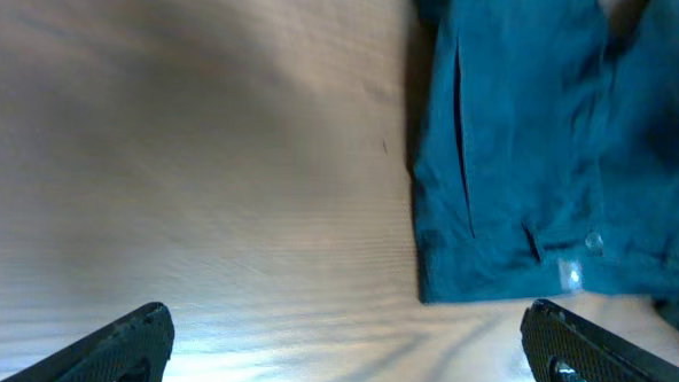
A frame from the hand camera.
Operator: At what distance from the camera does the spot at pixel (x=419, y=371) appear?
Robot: 27.3 cm
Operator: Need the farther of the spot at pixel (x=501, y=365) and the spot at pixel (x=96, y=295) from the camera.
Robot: the spot at pixel (x=501, y=365)
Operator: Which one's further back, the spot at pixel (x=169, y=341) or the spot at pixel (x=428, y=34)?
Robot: the spot at pixel (x=428, y=34)
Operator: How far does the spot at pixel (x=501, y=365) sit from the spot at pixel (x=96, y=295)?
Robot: 30.3 cm
